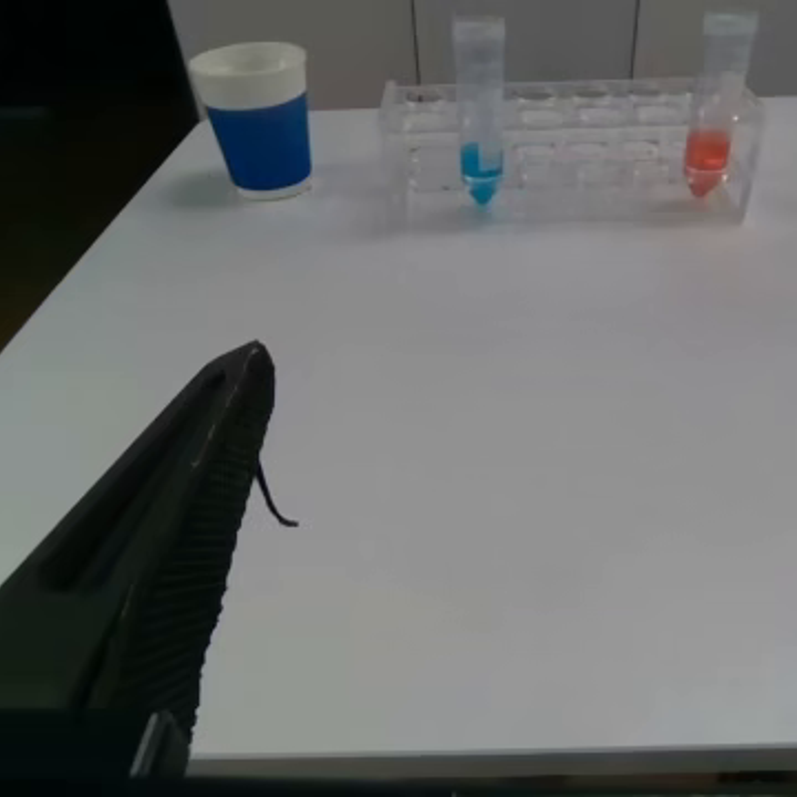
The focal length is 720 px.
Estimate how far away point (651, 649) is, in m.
0.244
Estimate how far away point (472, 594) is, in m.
0.262
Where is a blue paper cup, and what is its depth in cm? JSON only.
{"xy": [249, 76], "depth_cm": 45.6}
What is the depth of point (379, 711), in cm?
23.0
